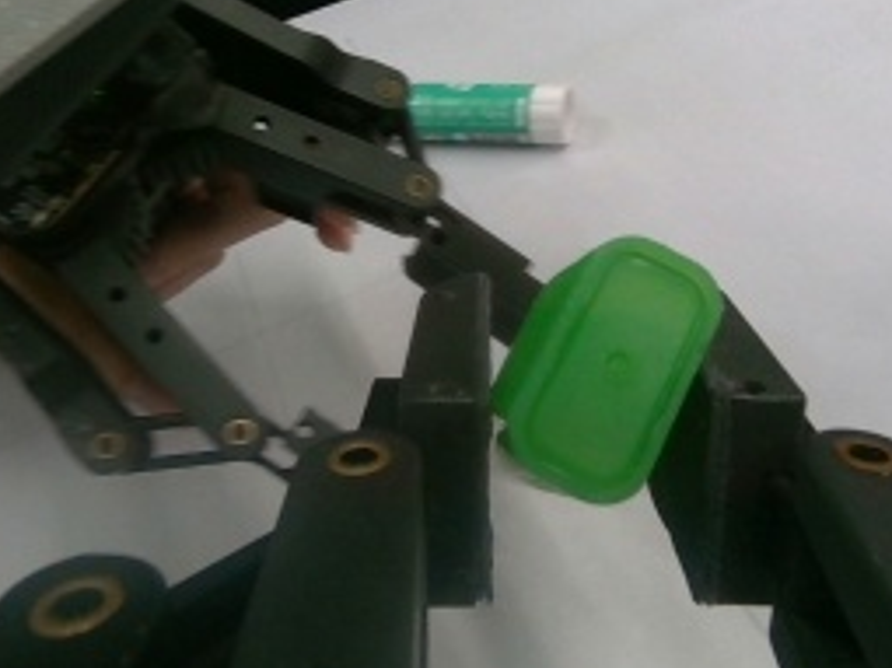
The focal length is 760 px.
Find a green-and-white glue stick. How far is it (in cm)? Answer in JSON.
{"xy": [491, 113], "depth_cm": 31.8}
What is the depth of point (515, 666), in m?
0.19
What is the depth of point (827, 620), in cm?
6.8
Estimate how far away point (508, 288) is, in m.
0.15
